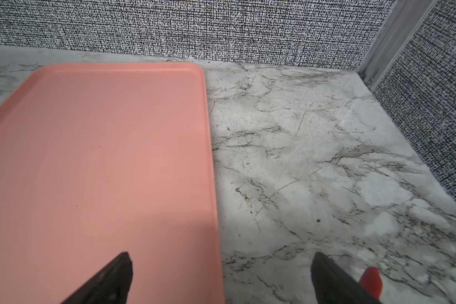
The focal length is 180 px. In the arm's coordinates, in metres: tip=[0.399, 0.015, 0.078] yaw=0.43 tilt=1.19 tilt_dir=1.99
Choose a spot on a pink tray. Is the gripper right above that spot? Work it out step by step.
Pink tray: pixel (90, 166)
Where the gripper would land: (217, 284)
Error right in the picture ≈ -0.139 m
Error up in the picture ≈ 0.102 m
Picture right, in the arm's axes = (cos(yaw), sin(yaw)) = (cos(0.43), sin(0.43)) = (0.909, 0.417)
Picture up, in the arm's axes = (-sin(yaw), cos(yaw)) = (-0.417, 0.909)
Move = error right · picture right + error up · picture up = -0.139 · (0.909, 0.417) + 0.102 · (-0.417, 0.909) = (-0.169, 0.035) m
Target = tip + move = (0.399, 0.015) + (-0.169, 0.035) = (0.230, 0.050) m
Length of the move = √((-0.169)² + 0.035²) = 0.173 m
Lined up (within 0.02 m)? 0.173 ≥ 0.02, so no
